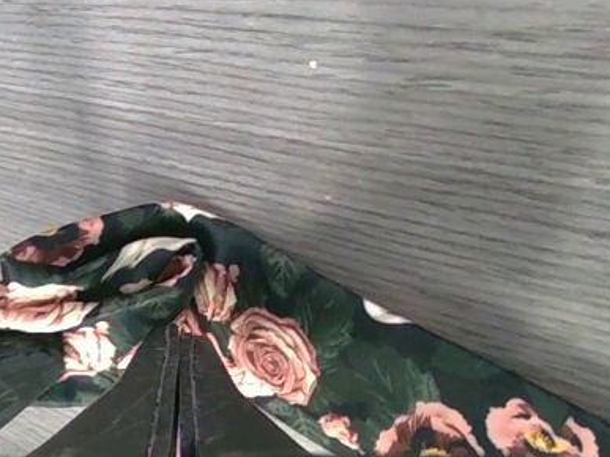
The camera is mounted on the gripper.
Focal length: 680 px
1. Camera-to-spot at (572, 349) range? Measure in cm. No need to be exact. Digits only.
13
2. Tell me how far into the scene the spot at (55, 226) sits, measured from the camera. Measure in cm. No need to be exact. Digits only.
18
3. is the spot at (498, 451) behind the spot at (82, 52) depth-wise
(Y/N)
N
4. Next, the distance between the spot at (221, 189) and the spot at (498, 451). Measure in cm. No need to be exact. Digits only.
8
